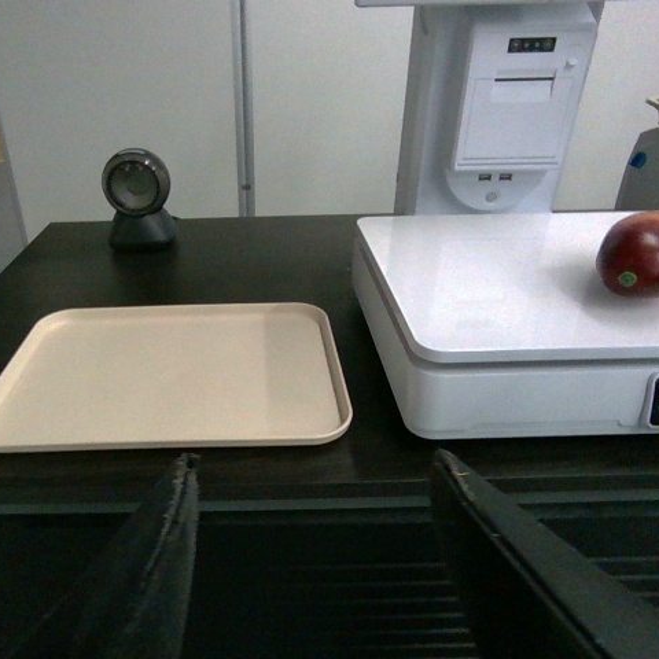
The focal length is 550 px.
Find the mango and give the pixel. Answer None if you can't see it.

(643, 253)

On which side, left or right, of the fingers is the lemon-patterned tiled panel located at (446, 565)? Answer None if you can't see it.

None

